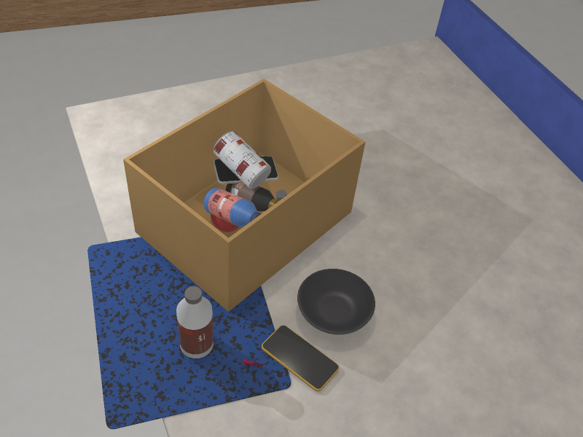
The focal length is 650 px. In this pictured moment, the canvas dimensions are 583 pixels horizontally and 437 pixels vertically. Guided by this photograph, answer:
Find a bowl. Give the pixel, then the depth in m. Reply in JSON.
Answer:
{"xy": [336, 301], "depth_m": 1.357}

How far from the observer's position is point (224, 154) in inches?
54.90

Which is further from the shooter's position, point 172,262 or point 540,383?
point 172,262

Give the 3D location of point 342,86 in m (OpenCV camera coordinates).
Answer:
(0.146, -0.381, 1.871)

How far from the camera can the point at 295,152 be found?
5.083 ft

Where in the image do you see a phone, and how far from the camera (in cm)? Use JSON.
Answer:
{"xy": [300, 357], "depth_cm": 125.4}

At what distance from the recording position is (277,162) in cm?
162.3

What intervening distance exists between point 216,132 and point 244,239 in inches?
14.03

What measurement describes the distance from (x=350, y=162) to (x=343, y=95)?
0.523 m

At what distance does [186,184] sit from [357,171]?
389 mm

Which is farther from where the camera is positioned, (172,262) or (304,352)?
(172,262)

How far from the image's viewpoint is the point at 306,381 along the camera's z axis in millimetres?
1222

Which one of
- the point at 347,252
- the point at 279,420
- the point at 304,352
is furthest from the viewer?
the point at 347,252

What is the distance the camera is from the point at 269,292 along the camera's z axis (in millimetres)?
1366

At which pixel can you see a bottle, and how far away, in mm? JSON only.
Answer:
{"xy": [195, 323], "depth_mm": 1160}

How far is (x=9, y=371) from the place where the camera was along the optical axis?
2183mm

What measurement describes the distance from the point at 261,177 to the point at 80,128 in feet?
1.868

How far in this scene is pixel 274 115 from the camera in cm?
153.0

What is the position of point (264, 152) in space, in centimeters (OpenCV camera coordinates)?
(-6.9, -16.7, 164.0)

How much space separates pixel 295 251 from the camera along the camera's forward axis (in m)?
1.413
